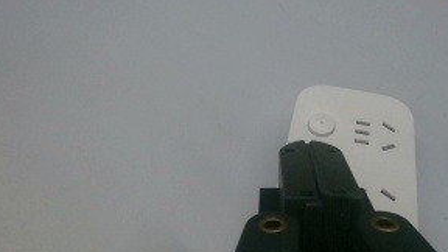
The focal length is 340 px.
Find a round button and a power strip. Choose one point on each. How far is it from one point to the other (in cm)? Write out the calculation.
Round button: at (322, 122), depth ≈ 18.2 cm
Power strip: at (357, 120), depth ≈ 18.5 cm
Difference in the image plane ≈ 1.9 cm
Depth difference = 18.5 - 18.2 = 0.3 cm
Straight-line distance = √(difference in the image plane² + depth difference²) = √(1.9² + 0.3²) = 1.9 cm
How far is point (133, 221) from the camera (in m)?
0.181
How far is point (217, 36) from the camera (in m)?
0.270
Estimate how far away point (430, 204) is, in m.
0.193
